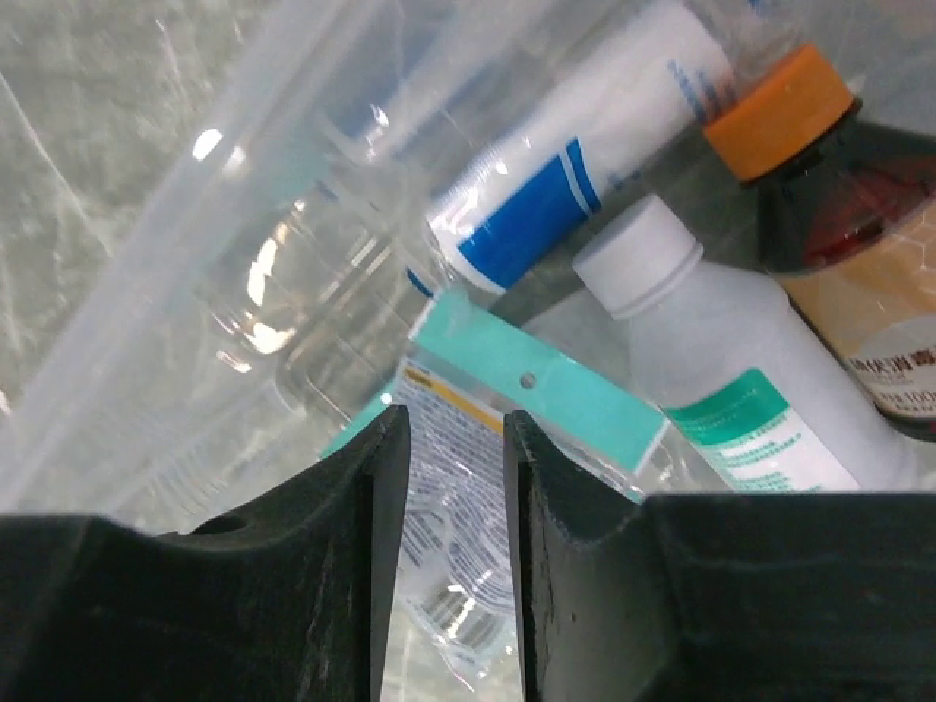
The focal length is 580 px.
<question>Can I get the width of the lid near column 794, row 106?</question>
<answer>2 cm.</answer>
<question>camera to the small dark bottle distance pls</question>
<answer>13 cm.</answer>
